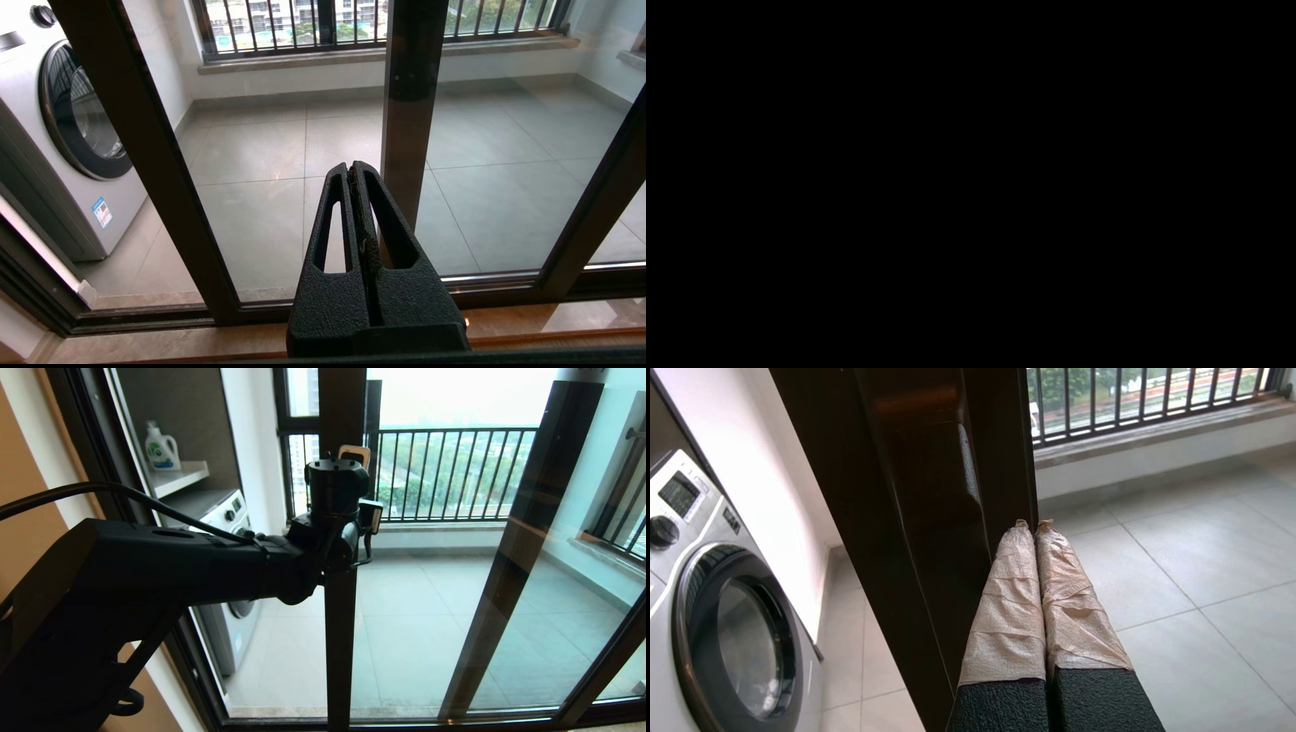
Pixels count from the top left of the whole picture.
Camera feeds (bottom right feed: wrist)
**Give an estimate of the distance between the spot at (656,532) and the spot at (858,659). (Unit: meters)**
Looks like 0.85 meters.

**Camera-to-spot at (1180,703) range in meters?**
The spot at (1180,703) sits about 1.18 meters away.

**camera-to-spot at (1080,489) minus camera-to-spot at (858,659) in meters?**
The spot at (1080,489) sits 0.55 meters further back.

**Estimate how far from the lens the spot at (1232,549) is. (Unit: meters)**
Maybe 1.64 meters.

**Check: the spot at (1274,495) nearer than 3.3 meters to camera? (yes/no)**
yes

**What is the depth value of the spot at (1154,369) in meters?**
It's 1.91 meters away.

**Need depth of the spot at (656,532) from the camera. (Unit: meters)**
0.72 meters.

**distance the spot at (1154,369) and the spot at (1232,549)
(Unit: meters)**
0.92 meters

